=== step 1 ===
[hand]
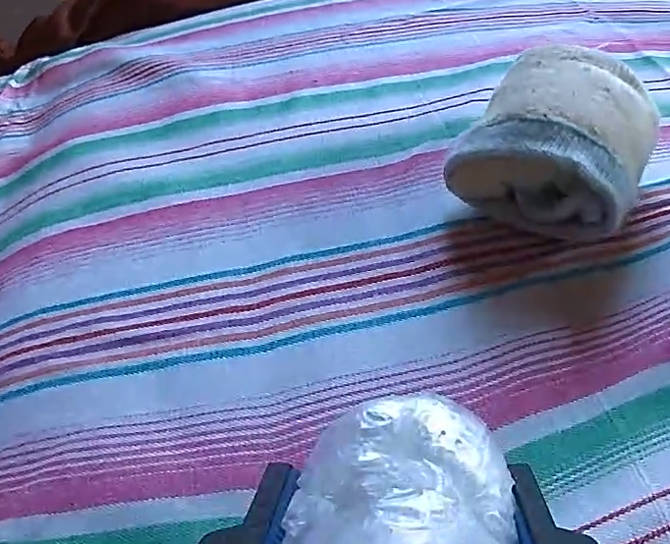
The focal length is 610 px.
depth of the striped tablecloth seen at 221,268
Approx. 18.2 cm.
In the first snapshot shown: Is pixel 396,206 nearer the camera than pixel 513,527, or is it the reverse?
Pixel 513,527.
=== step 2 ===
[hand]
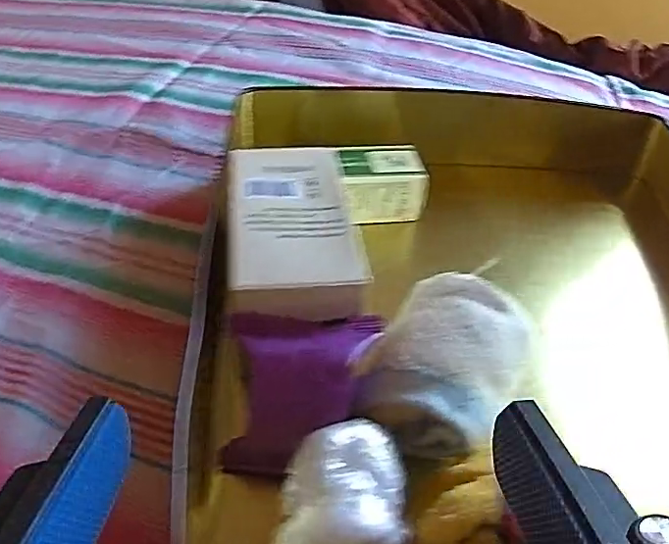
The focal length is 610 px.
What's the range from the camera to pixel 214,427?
Approx. 21.6 cm.
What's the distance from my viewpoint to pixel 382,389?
Approx. 19.9 cm.
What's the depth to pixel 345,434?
Approx. 18.4 cm.
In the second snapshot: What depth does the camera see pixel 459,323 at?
Approx. 21.2 cm.
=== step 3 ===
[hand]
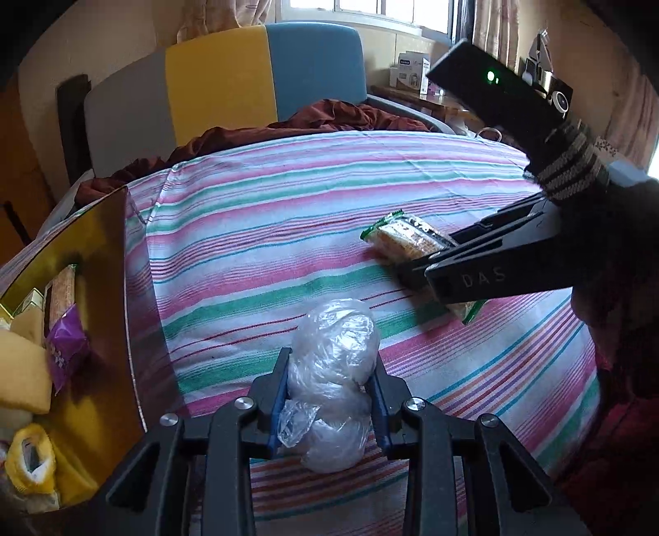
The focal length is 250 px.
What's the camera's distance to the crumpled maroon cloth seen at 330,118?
Approx. 50.9 cm.
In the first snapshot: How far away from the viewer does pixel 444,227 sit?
Approx. 18.5 cm.
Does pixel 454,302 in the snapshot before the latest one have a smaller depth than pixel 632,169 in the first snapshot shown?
No.
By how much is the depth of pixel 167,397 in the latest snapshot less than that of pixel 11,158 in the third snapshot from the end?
17.4 cm.
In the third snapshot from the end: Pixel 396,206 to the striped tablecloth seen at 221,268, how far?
Approx. 5.9 cm.
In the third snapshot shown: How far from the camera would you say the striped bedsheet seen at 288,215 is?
Approx. 22.7 cm.
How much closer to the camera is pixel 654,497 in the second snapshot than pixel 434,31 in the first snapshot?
8.4 cm.
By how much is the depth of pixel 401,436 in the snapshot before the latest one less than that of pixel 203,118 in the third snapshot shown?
45.9 cm.
